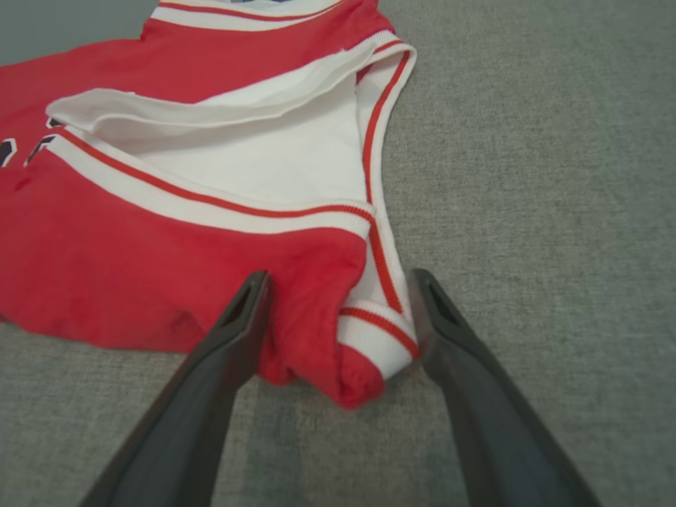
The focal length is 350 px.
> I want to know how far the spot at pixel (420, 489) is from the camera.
Estimated at 8.5 centimeters.
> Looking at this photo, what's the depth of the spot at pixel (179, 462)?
Estimated at 5.6 centimeters.
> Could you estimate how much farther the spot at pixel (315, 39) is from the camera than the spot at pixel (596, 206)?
The spot at pixel (315, 39) is 6.3 centimeters farther back.
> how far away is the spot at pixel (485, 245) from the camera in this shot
11.4 centimeters.
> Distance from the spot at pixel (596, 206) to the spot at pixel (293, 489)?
The distance is about 12.7 centimeters.
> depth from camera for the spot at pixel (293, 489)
Roughly 8.9 centimeters.
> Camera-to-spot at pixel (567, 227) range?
I'd say 11.3 centimeters.
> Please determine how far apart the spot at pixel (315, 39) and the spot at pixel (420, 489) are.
About 19.7 centimeters apart.
